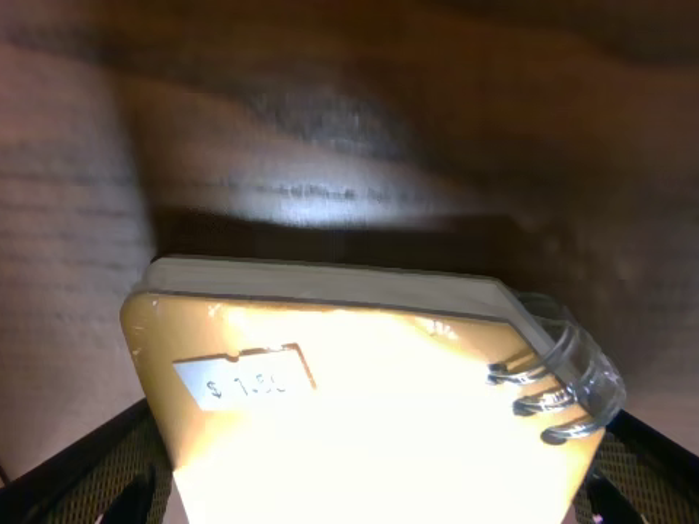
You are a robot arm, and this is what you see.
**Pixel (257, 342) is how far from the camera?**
It's 7.5 cm away.

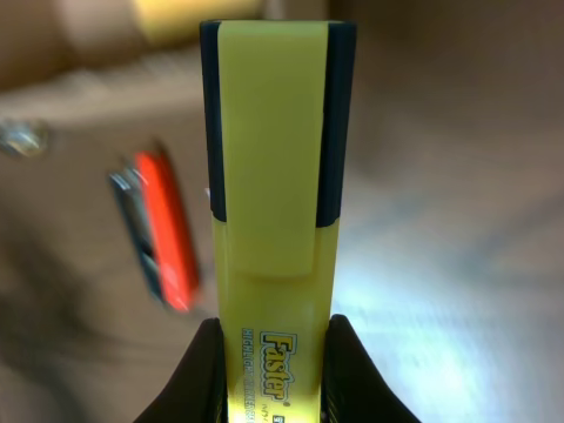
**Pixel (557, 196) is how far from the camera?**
It's 19.7 cm away.

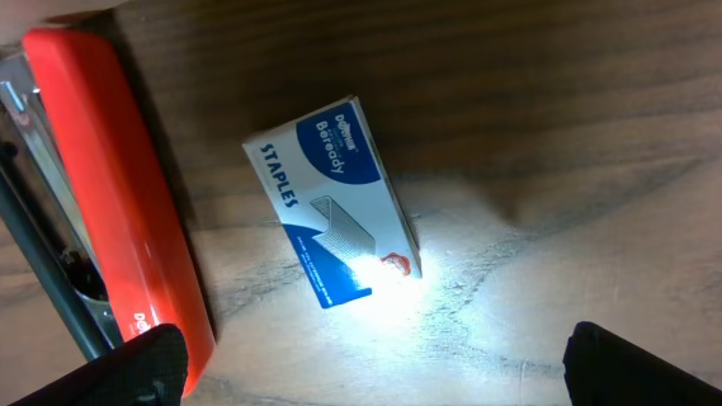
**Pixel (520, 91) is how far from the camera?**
It's 10.9 cm away.

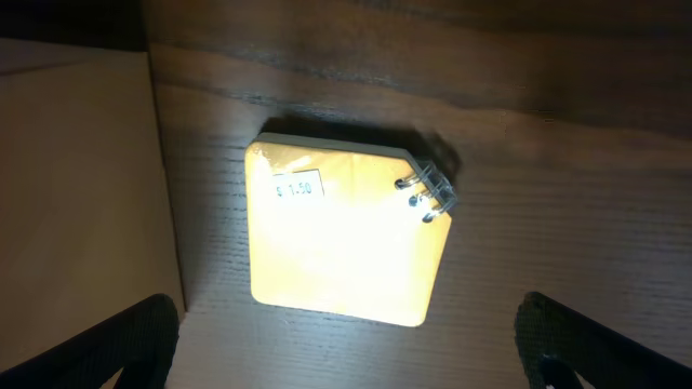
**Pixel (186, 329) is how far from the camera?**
It's 19.3 cm away.

